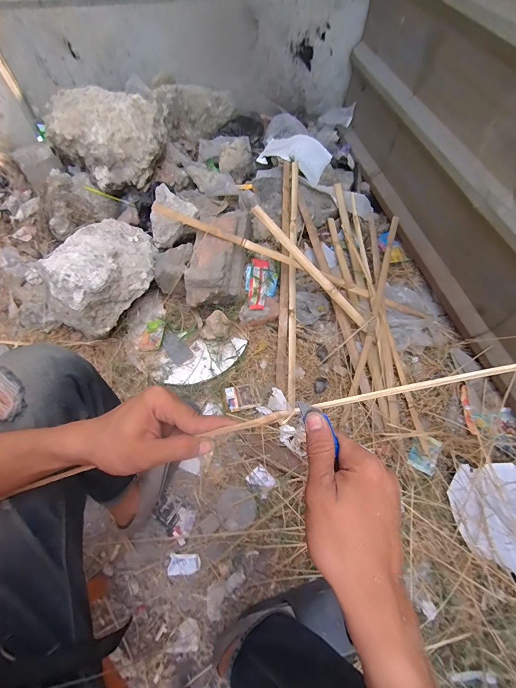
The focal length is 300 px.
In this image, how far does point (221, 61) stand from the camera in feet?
3.889

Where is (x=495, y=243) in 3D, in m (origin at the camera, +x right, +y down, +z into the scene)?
(0.611, -0.260, 0.779)

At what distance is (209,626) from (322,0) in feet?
6.093

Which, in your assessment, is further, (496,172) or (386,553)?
(496,172)

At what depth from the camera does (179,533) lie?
0.703 meters

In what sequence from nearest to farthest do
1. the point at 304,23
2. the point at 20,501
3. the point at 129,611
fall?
the point at 20,501 → the point at 129,611 → the point at 304,23

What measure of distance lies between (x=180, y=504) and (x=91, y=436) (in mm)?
558

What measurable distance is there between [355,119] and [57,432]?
1541 mm

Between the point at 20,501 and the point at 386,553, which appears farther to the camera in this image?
the point at 20,501

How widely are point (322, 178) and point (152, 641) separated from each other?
1490 millimetres

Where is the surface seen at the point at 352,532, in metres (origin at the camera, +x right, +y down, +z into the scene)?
(0.067, 0.134, 0.215)

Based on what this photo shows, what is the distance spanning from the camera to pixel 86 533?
0.706m

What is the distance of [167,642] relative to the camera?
61.6 centimetres

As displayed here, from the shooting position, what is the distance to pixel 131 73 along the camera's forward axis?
1164mm

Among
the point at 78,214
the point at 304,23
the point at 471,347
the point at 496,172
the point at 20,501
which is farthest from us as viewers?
the point at 304,23

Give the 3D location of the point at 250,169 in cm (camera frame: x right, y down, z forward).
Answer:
(-2.9, -67.8, 117.8)

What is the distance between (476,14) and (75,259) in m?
1.165

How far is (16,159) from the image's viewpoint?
108.4 centimetres

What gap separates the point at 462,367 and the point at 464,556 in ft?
1.457

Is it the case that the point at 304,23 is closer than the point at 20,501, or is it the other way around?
the point at 20,501

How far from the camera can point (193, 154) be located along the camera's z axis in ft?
4.049

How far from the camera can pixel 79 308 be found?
2.475 feet

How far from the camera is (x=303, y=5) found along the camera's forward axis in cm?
105.2
